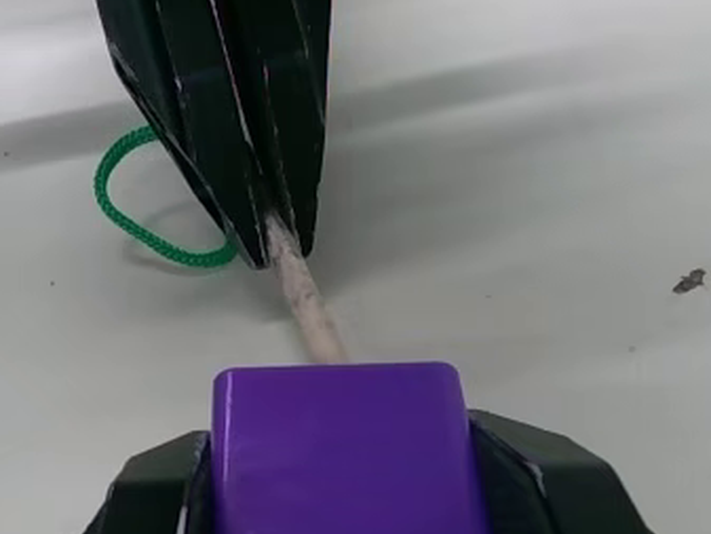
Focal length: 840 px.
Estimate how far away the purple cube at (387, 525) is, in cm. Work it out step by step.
Physical size ≈ 2.7 cm
Edges: (216, 531), (486, 523)
Size in the image = √((486 - 216)² + (531 - 523)²) = 270 px
Distance from the camera = focal length × physical size / size in the image = 840 × 2.7 / 270 = 8.4 cm
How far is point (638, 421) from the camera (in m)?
0.12
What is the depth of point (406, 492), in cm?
8.4
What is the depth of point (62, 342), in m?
0.14
